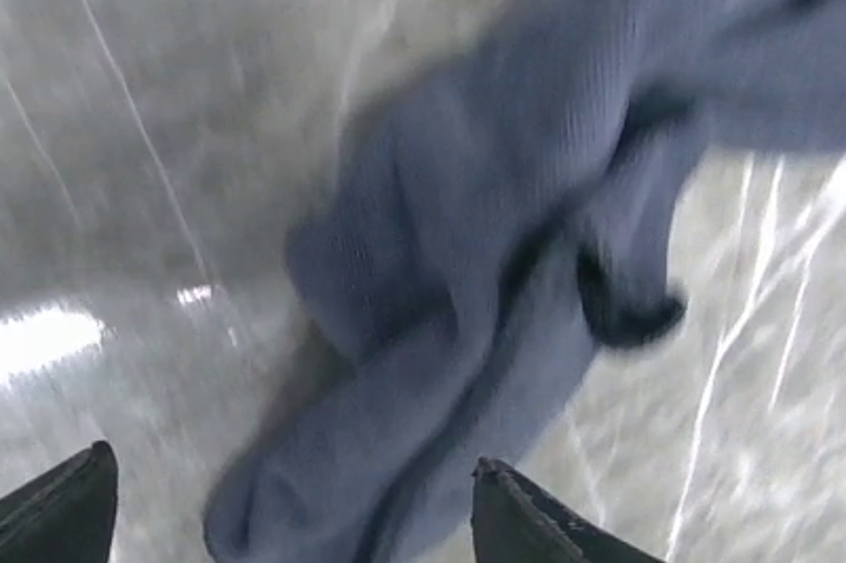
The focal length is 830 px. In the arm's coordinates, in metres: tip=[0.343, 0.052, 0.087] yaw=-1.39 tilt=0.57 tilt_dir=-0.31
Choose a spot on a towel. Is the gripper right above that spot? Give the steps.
Towel: pixel (809, 9)
Spot straight below the gripper: (222, 335)
Gap right in the image ≈ 0.168 m
Gap up in the image ≈ 0.082 m
Image right, in the arm's axes = (cos(yaw), sin(yaw)) = (cos(-1.39), sin(-1.39)) = (0.180, -0.984)
Image up, in the arm's axes = (-sin(yaw), cos(yaw)) = (0.984, 0.180)
Move = gap right × image right + gap up × image up = 0.168 × (0.180, -0.984) + 0.082 × (0.984, 0.180) = (0.111, -0.151) m
New position = tip + move = (0.343, 0.052) + (0.111, -0.151) = (0.454, -0.099) m
Distance to move = √(0.111² + (-0.151)²) = 0.187 m
Lined up (within 0.02 m)? 0.187 ≥ 0.02, so no
